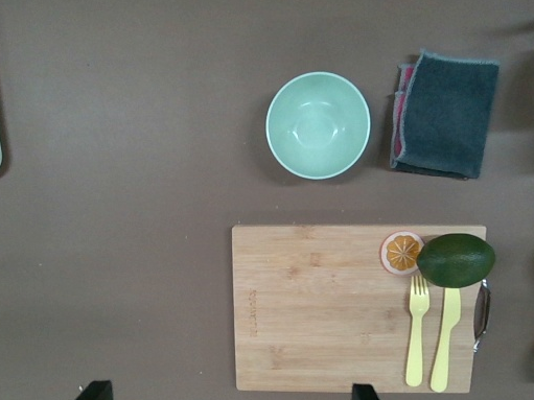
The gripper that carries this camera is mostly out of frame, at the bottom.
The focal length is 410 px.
To bring the tool in line with the cutting board located at (324, 318), nudge it right.
From the viewpoint of this photo, the cutting board located at (324, 318) is fifty-five centimetres away.
Lining up the fingers on the orange citrus slice located at (400, 249) means moving them nineteen centimetres to the right and one centimetre up.
Projected onto the approach axis, the distance from the fingertips to the orange citrus slice located at (400, 249) comes to thirty-six centimetres.
